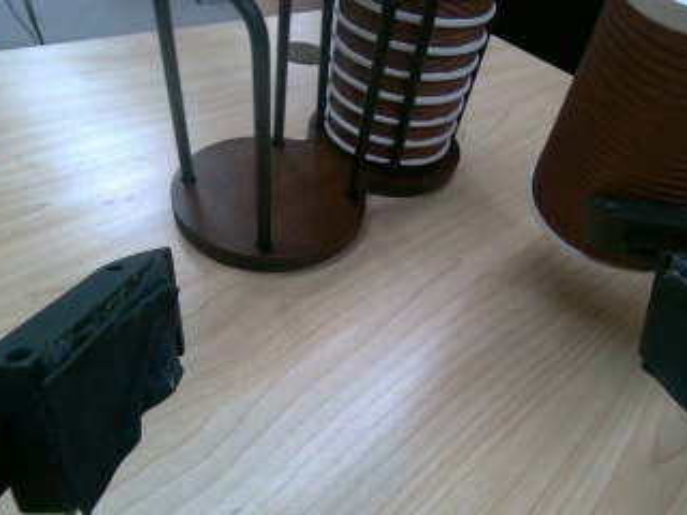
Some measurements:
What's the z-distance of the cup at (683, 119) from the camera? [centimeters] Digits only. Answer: 14.6
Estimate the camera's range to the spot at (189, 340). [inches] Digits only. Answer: 8.0
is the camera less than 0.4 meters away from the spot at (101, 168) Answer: yes
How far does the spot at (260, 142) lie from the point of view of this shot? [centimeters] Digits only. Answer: 18.6
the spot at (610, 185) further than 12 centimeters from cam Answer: yes
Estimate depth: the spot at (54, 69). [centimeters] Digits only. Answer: 34.0
